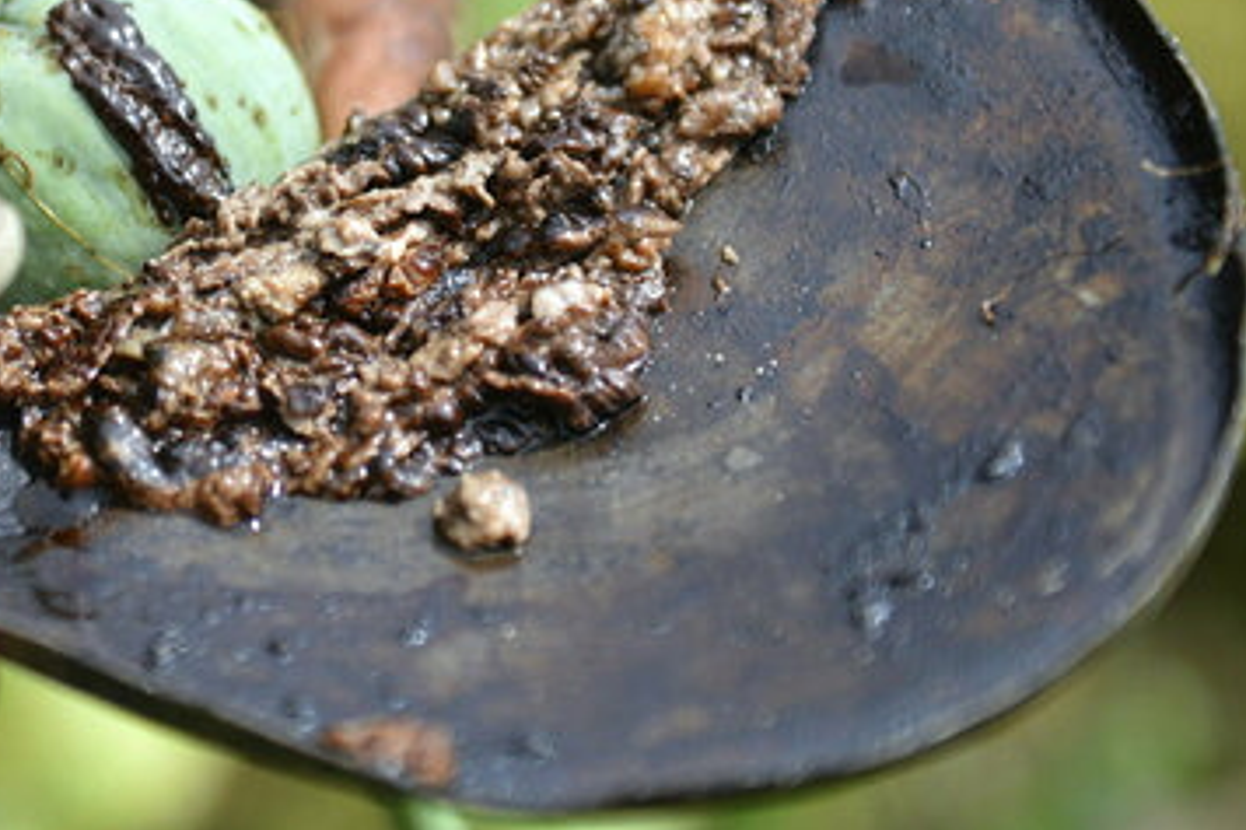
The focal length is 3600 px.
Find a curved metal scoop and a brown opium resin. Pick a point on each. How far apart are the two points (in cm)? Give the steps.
Curved metal scoop: at (778, 425), depth ~ 37.6 cm
Brown opium resin: at (460, 218), depth ~ 40.3 cm
Offset across the image ~ 3.8 cm
Depth offset = 40.3 - 37.6 = 2.7 cm
Straight-line distance = sqrt(offset across the image**2 + depth offset**2) = sqrt(3.8**2 + 2.7**2) = 4.7 cm
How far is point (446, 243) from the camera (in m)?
0.402
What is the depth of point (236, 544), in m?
0.369
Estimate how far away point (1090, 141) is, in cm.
38.6
